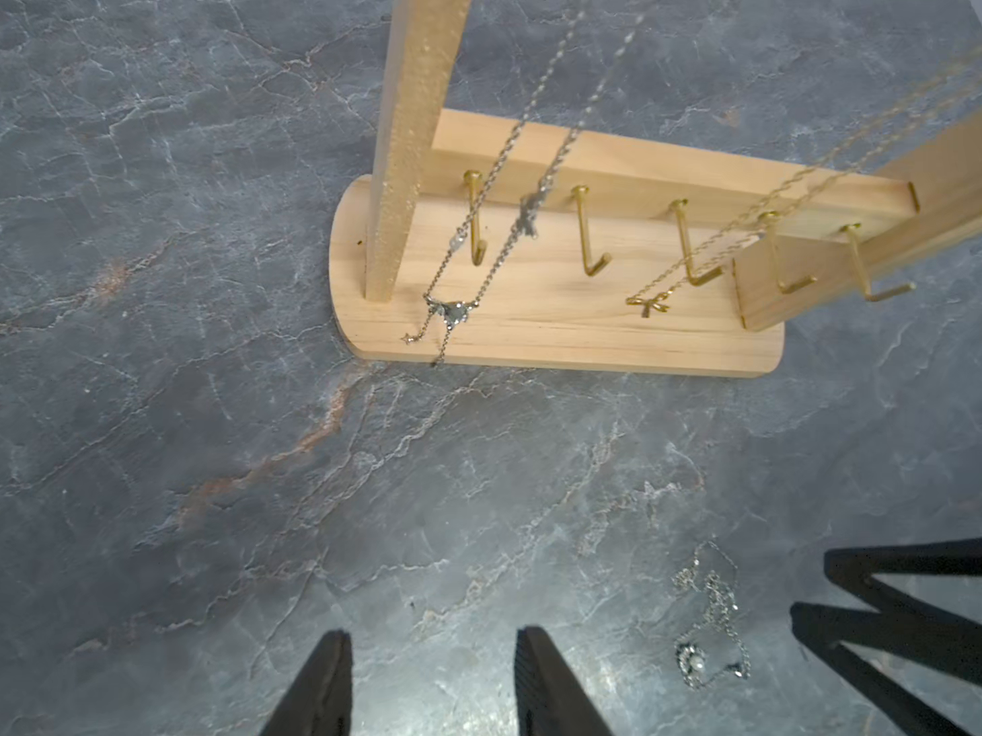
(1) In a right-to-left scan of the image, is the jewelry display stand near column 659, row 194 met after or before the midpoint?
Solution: before
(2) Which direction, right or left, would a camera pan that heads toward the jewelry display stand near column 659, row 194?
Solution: right
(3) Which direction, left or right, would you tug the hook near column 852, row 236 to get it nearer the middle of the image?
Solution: left
